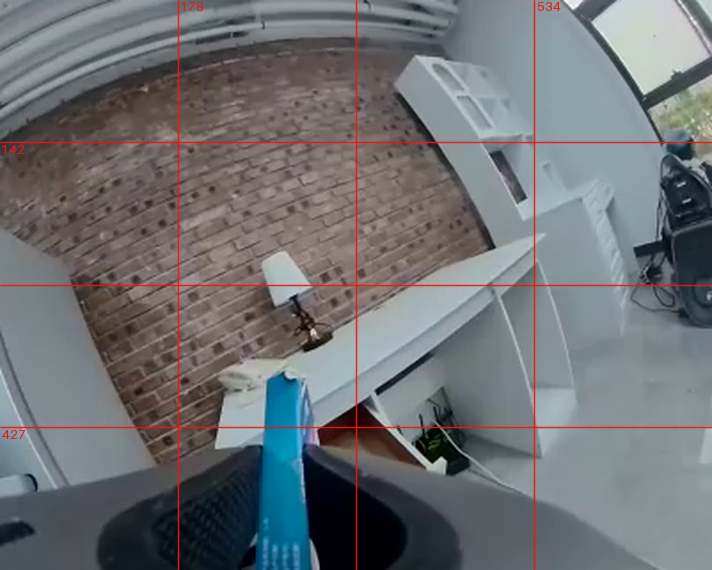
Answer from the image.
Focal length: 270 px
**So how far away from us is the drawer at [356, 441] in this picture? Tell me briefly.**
24.7 inches.

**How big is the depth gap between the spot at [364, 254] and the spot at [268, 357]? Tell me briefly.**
by 11.9 inches

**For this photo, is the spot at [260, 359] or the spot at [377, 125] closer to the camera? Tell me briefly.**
the spot at [260, 359]

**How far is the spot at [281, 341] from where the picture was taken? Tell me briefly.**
It's about 41.2 inches away.

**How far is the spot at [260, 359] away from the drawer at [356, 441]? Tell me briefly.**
approx 18.4 inches

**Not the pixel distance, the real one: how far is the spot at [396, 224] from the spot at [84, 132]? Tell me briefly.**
66.0 inches or so.

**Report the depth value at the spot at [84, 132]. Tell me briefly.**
Looks like 31.9 inches.

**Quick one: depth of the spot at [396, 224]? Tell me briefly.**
56.7 inches or so.

